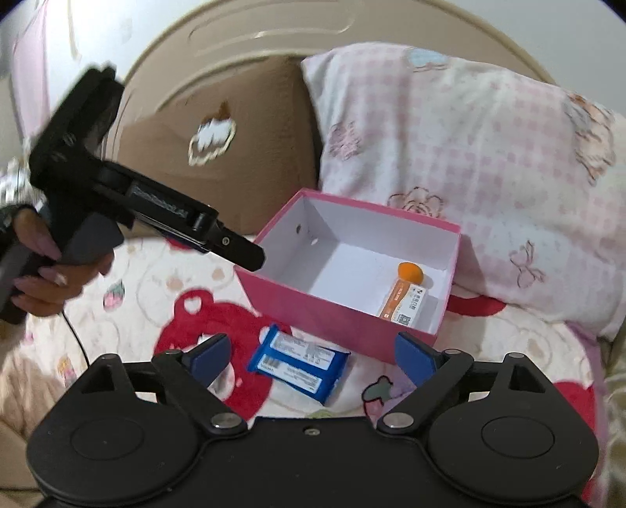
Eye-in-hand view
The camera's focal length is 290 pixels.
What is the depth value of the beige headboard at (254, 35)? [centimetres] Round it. 45 cm.
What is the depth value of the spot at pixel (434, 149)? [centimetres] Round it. 40 cm.
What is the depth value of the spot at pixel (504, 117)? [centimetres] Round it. 31 cm.
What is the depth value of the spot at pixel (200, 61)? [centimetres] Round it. 53 cm.
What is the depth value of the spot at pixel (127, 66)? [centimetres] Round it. 67 cm.
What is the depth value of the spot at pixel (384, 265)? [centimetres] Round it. 51 cm.
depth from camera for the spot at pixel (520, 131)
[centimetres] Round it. Its depth is about 31 cm.
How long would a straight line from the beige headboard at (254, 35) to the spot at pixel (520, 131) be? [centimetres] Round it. My estimate is 53 cm.
